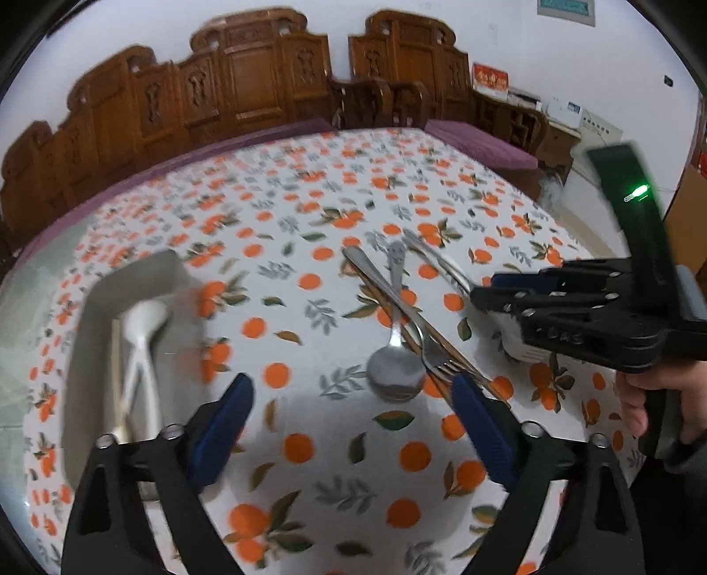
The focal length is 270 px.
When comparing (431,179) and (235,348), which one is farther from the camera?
(431,179)

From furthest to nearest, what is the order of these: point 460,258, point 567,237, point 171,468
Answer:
point 567,237, point 460,258, point 171,468

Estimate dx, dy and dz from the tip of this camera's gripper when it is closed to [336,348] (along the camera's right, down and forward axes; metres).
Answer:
(-0.013, 0.002, 0.076)

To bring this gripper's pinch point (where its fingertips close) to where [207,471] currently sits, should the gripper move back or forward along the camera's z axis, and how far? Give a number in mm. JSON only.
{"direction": "back", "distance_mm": 66}

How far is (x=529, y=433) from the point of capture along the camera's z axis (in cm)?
6.7

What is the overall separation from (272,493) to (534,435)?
15.2 centimetres

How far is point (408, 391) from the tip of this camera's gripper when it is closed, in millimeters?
65

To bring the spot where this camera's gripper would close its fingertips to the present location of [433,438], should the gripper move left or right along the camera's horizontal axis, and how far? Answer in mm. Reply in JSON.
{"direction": "right", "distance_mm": 55}

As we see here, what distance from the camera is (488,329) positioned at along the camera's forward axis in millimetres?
218

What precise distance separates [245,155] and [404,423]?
1.851 feet

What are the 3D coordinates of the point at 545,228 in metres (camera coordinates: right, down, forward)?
(0.298, -0.112, 0.332)

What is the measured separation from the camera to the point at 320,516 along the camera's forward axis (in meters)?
0.128

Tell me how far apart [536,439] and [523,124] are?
141.2 cm

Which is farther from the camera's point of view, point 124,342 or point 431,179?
point 431,179

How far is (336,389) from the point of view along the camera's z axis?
0.185m

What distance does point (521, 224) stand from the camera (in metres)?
0.331

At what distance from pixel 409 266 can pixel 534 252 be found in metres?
0.181

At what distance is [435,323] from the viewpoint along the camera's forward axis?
0.726 feet

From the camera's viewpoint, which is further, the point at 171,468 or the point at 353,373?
the point at 353,373

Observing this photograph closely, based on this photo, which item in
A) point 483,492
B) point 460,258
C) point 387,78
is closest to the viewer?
point 483,492

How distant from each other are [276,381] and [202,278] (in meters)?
0.147

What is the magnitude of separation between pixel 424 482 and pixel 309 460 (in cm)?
7.6

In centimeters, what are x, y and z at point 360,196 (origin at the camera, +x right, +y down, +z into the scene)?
(1.0, -14.2, 35.2)

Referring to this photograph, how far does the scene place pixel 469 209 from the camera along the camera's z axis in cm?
34.3

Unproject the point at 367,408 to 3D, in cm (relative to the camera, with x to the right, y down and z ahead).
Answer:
(1.0, 7.3, 17.6)

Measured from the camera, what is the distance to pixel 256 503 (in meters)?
0.130

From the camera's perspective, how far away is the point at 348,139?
531 millimetres
